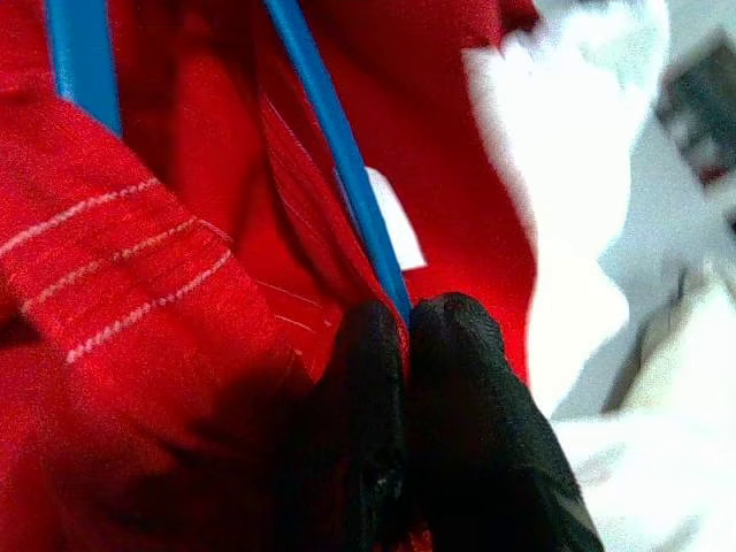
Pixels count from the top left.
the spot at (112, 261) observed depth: 2.5 inches
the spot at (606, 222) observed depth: 11.3 inches
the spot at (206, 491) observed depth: 2.4 inches
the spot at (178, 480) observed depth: 2.4 inches
